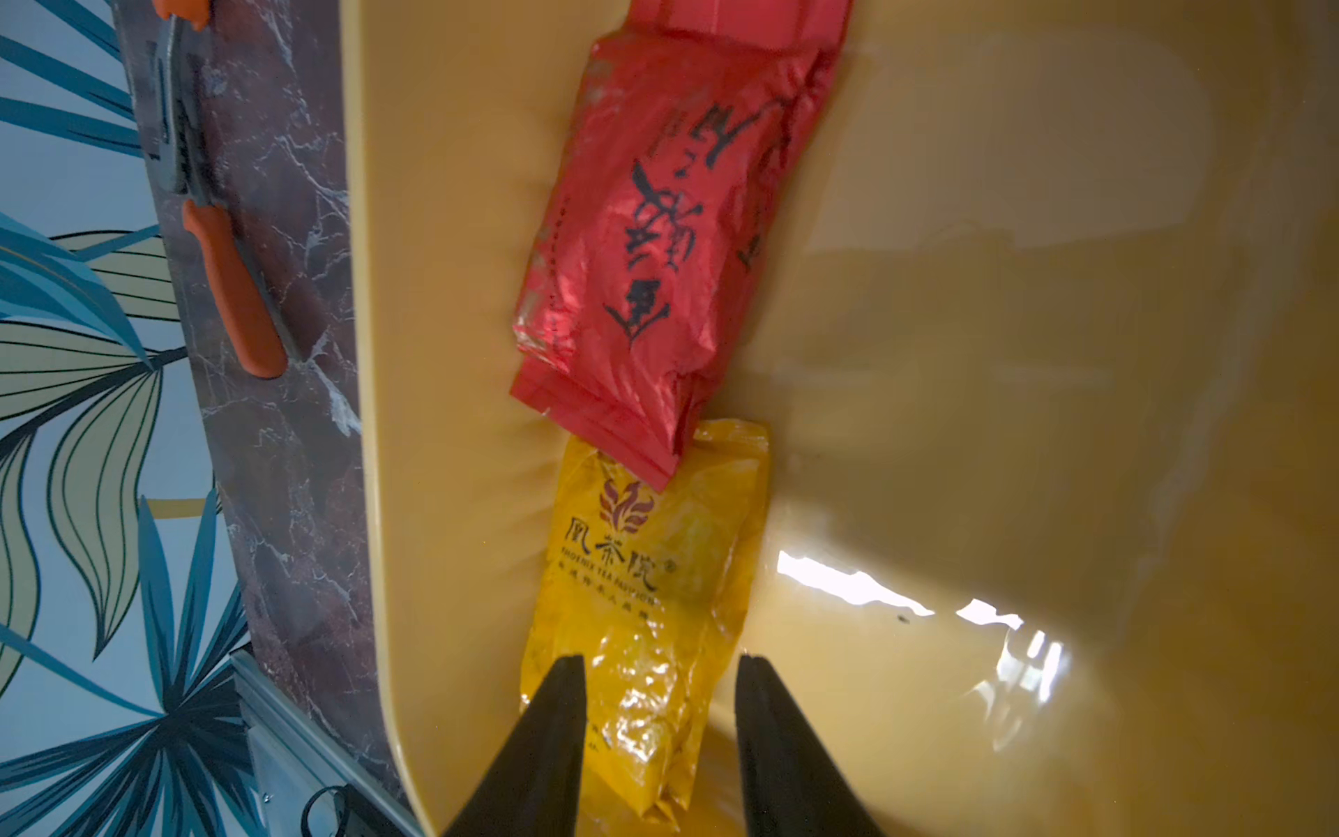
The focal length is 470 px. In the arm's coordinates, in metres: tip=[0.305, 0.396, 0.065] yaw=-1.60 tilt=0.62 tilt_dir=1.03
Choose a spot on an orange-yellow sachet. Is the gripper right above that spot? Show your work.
Orange-yellow sachet: pixel (653, 579)
Spot straight below the gripper: (699, 633)
Offset right in the image ≈ -0.012 m
Offset up in the image ≈ 0.010 m
Image right, in the arm's axes = (cos(yaw), sin(yaw)) = (cos(-1.60), sin(-1.60)) = (-0.029, -1.000)
Image up, in the arm's axes = (-sin(yaw), cos(yaw)) = (1.000, -0.029)
Move = offset right · image right + offset up · image up = -0.012 · (-0.029, -1.000) + 0.010 · (1.000, -0.029) = (0.010, 0.012) m
New position = tip + move = (0.305, 0.396) + (0.010, 0.012) = (0.315, 0.408) m
Distance to move = √(0.010² + 0.012²) = 0.016 m
Lined up (within 0.02 m)? 0.016 < 0.02, so yes
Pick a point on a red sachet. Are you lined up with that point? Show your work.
Red sachet: pixel (653, 253)
Spot straight below the gripper: (699, 633)
Offset right in the image ≈ -0.009 m
Offset up in the image ≈ 0.079 m
Image right, in the arm's axes = (cos(yaw), sin(yaw)) = (cos(-1.60), sin(-1.60)) = (-0.029, -1.000)
Image up, in the arm's axes = (-sin(yaw), cos(yaw)) = (1.000, -0.029)
Move = offset right · image right + offset up · image up = -0.009 · (-0.029, -1.000) + 0.079 · (1.000, -0.029) = (0.079, 0.007) m
New position = tip + move = (0.305, 0.396) + (0.079, 0.007) = (0.384, 0.403) m
Distance to move = √(0.079² + 0.007²) = 0.079 m
Lined up (within 0.02 m)? 0.079 ≥ 0.02, so no
